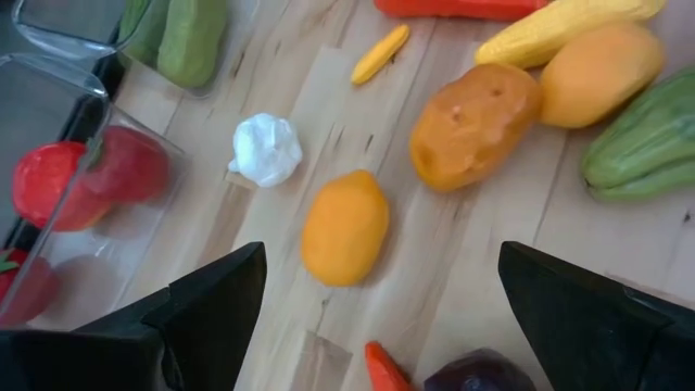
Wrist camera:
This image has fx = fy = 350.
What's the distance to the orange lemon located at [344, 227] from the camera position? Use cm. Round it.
Approximately 22 cm.
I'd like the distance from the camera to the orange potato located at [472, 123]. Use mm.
I'd estimate 212 mm.
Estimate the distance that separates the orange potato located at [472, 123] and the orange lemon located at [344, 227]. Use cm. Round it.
Straight line: 10 cm.
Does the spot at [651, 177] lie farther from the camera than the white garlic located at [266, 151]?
No.
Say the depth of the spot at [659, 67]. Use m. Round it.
It's 0.21 m away.
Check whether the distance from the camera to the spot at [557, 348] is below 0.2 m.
Yes.
